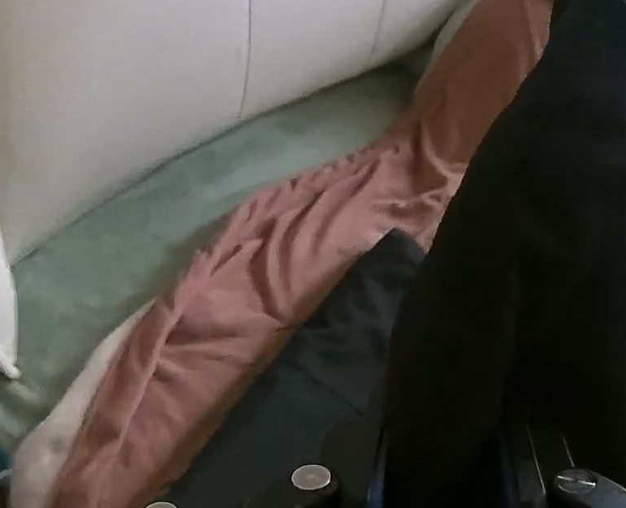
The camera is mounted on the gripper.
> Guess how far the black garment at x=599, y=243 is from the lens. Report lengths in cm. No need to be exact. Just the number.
9
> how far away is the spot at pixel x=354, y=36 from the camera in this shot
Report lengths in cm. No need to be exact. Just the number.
53
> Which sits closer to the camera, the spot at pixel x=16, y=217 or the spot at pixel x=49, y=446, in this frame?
spot at pixel x=49, y=446
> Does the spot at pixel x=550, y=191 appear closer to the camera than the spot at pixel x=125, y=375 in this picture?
yes
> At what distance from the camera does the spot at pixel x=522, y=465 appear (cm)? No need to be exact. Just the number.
8
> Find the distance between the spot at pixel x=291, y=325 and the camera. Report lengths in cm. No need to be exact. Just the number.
40
